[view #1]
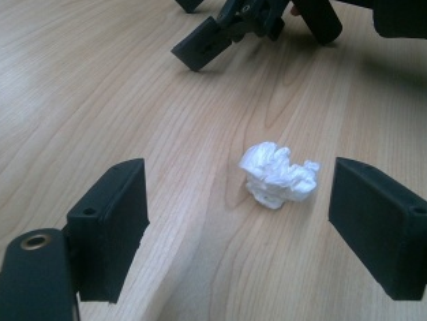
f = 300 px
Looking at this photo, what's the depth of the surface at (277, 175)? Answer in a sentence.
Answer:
From where the picture was taken, the surface at (277, 175) is about 5.6 in away.
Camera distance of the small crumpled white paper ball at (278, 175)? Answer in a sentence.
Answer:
The distance from the camera to the small crumpled white paper ball at (278, 175) is 5.6 in.
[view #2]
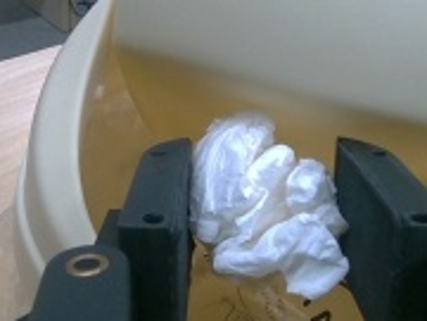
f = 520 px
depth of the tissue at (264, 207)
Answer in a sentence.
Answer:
The distance between the camera and the tissue at (264, 207) comes out to 3.6 in.
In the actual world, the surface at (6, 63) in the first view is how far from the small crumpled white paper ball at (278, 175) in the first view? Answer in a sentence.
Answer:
The actual distance between the surface at (6, 63) in the first view and the small crumpled white paper ball at (278, 175) in the first view is close to 8.6 in.
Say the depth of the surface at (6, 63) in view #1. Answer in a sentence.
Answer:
The surface at (6, 63) in view #1 appears at a camera distance of 8.7 in.
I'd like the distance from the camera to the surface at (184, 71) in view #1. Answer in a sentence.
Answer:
The depth of the surface at (184, 71) in view #1 is 9.1 in.
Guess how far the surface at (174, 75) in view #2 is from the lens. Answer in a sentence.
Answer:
The estimated depth of the surface at (174, 75) in view #2 from the camera is 4.0 in.
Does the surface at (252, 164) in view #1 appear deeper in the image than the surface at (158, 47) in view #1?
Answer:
no
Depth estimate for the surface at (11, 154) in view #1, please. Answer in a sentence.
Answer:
The z-distance from the camera to the surface at (11, 154) in view #1 is 6.7 in.
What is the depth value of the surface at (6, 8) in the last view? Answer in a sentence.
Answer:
Along the camera's viewing axis, the surface at (6, 8) in the last view is 70.9 in out.
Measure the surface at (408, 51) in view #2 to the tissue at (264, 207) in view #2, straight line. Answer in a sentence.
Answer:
Going straight from the surface at (408, 51) in view #2 to the tissue at (264, 207) in view #2 covers 1.6 in.
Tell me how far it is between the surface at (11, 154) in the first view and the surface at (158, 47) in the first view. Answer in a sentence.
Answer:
The surface at (11, 154) in the first view and the surface at (158, 47) in the first view are 5.6 in apart.
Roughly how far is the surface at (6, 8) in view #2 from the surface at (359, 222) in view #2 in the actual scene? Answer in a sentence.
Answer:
A string stretched from the surface at (6, 8) in view #2 to the surface at (359, 222) in view #2 would measure 76.9 in.
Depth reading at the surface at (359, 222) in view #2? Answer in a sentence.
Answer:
From where the picture was taken, the surface at (359, 222) in view #2 is about 3.4 in away.
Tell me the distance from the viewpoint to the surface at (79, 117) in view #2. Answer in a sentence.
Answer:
In camera coordinates, the surface at (79, 117) in view #2 has a depth of 4.3 in.
